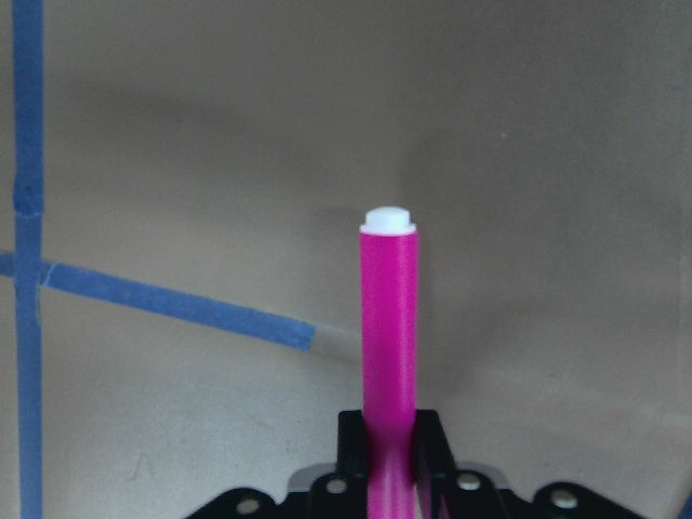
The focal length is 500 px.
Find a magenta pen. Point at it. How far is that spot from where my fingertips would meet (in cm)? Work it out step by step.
Where the fingertips would meet: at (387, 441), depth ~ 16.0 cm
Magenta pen: at (387, 233), depth ~ 12.9 cm
Ahead = object depth - fingertip depth = 12.9 - 16.0 = -3.1 cm
Right of the fingertips ~ -0.2 cm
Down from the fingertips ~ -6.5 cm
Total distance = sqrt(ahead**2 + right**2 + down**2) = sqrt((-3.1)**2 + (-0.2)**2 + (-6.5)**2) = 7.2 cm
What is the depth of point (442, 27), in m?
0.136
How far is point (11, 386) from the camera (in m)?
0.192
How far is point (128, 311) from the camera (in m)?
0.175
